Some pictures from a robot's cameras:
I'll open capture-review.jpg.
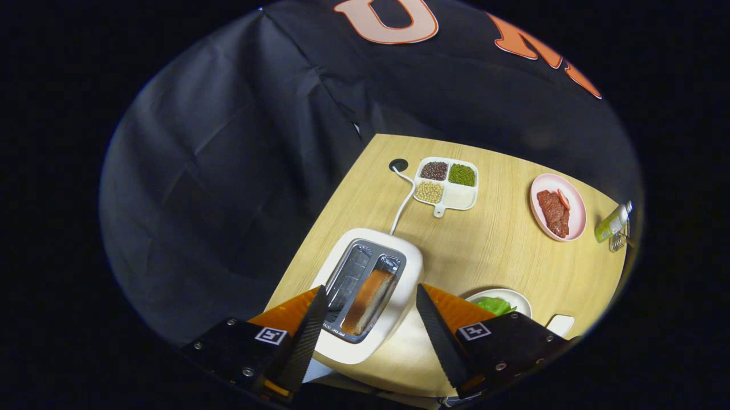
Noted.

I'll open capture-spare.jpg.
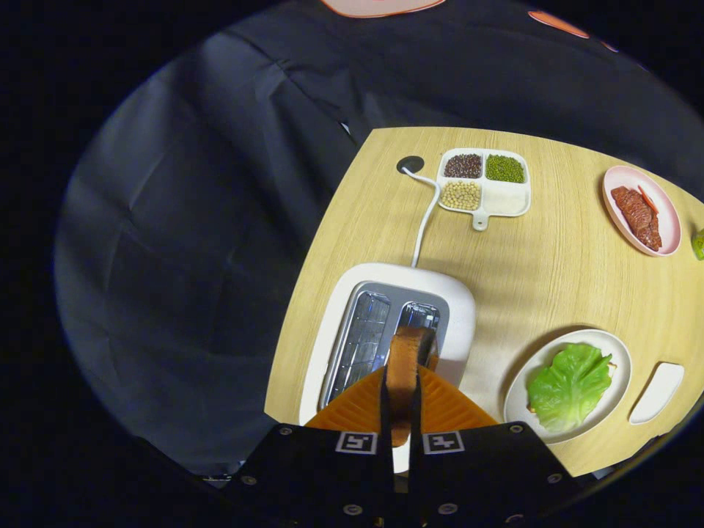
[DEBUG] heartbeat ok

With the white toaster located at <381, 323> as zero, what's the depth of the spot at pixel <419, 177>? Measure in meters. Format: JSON {"answer_m": 0.219}
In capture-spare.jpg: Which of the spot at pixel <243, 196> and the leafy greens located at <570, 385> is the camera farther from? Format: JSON {"answer": "spot at pixel <243, 196>"}
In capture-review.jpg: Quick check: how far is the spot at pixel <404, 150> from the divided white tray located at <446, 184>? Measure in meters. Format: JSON {"answer_m": 0.215}
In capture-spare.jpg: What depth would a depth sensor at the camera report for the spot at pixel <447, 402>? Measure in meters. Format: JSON {"answer_m": 0.088}
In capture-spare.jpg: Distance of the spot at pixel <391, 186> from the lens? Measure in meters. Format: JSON {"answer_m": 0.442}
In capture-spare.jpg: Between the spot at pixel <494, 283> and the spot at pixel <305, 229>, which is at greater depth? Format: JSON {"answer": "spot at pixel <305, 229>"}
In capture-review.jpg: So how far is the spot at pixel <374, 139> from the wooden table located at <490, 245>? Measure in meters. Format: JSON {"answer_m": 0.550}
